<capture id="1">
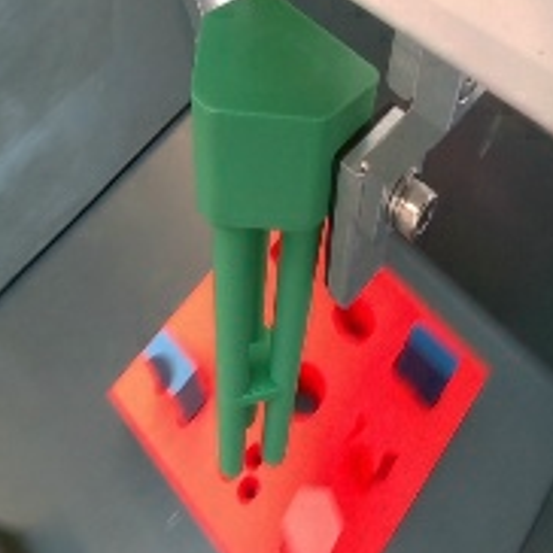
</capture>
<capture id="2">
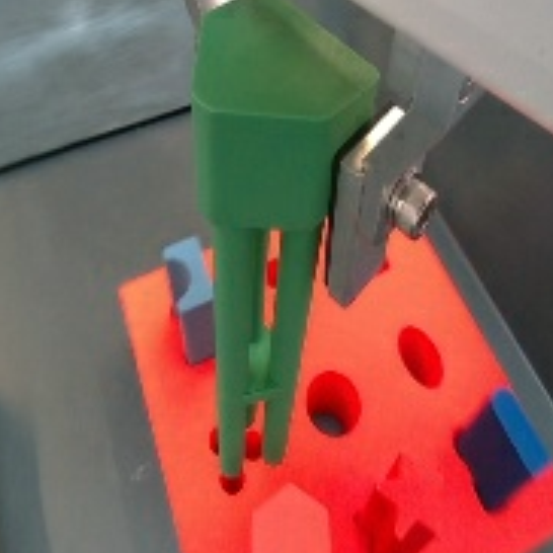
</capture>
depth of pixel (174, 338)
32.6 centimetres
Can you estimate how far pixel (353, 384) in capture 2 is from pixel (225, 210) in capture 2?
21.1 centimetres
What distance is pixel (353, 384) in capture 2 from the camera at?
31.6 centimetres
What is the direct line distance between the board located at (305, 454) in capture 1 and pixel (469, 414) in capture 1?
16.5 centimetres
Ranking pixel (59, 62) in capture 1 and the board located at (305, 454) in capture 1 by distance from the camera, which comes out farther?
pixel (59, 62) in capture 1
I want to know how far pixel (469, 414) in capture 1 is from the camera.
43.2 centimetres
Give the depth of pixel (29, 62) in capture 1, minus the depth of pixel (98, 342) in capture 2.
12.3 centimetres
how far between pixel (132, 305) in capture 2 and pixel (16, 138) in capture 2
21.6 centimetres
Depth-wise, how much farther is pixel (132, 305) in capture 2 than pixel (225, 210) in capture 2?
21.0 centimetres
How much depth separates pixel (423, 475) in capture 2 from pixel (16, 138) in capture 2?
21.3 centimetres
